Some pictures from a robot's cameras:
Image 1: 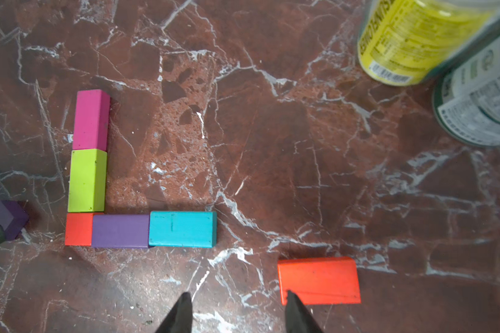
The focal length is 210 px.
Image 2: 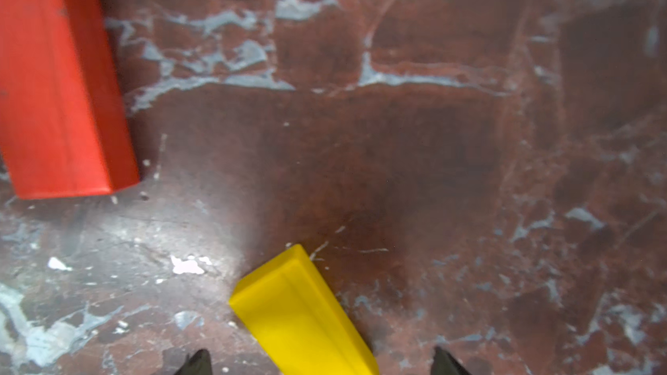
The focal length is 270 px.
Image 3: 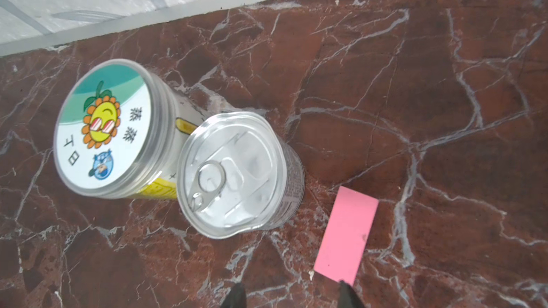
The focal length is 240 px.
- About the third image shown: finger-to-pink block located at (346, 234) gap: 8.2 cm
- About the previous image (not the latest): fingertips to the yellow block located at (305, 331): Left 0.6 cm, then up 0.9 cm, then forward 0.4 cm
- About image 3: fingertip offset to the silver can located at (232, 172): Left 3.7 cm, then up 1.6 cm, then forward 6.4 cm
